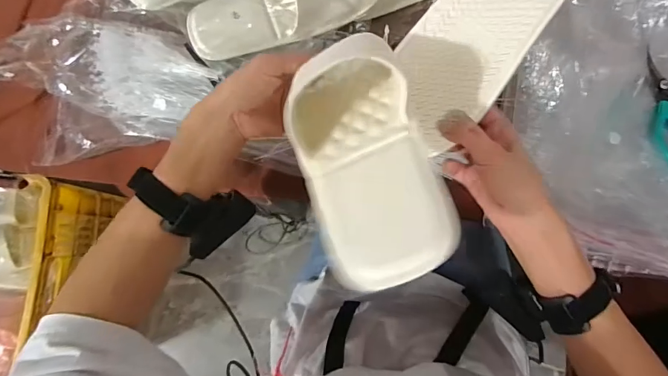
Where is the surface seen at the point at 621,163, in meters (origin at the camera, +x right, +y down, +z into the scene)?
(0.313, -0.026, 0.407)

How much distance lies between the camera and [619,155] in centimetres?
40.8

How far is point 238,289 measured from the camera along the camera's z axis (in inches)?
49.69

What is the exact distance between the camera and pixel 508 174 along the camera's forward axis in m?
0.32

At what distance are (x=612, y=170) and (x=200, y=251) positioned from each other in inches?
17.28

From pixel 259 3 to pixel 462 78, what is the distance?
0.882ft

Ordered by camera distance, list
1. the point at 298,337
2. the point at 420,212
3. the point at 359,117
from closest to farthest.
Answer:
the point at 420,212, the point at 359,117, the point at 298,337

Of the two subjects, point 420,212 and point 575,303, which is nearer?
point 420,212

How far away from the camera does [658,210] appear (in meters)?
0.39

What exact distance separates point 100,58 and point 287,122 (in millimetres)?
323

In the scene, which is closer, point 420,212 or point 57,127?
point 420,212

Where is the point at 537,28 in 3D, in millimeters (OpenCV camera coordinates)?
(164, -129, 300)

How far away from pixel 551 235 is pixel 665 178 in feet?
0.67

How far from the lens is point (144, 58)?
47.4 cm

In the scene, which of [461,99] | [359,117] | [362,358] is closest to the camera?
[359,117]

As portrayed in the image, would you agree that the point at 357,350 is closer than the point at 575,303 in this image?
No

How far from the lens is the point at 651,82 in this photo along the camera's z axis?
421 mm

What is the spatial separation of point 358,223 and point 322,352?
0.32 m

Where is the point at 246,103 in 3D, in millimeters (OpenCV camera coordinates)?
(-76, -75, 356)

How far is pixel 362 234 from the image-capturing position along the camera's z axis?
0.25m

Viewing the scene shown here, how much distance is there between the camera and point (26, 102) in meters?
0.50

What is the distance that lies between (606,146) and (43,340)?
0.54m

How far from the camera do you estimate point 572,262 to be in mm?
314
